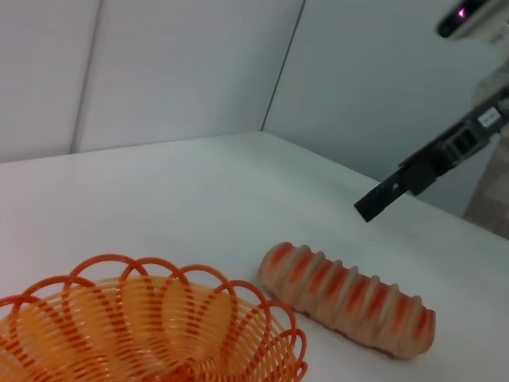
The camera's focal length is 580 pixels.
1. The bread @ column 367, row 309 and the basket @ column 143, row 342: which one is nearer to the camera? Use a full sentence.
Depth-wise, of the bread @ column 367, row 309 and the basket @ column 143, row 342, the nearer is the basket.
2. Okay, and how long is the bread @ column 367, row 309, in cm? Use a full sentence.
Measured end to end, the bread @ column 367, row 309 is approximately 13.7 centimeters.
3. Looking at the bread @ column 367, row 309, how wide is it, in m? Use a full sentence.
The width across the bread @ column 367, row 309 works out to 0.046 meters.
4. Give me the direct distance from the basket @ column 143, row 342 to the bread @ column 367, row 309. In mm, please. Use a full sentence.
Taking depth into account, the basket @ column 143, row 342 and the bread @ column 367, row 309 are 162 millimeters apart.
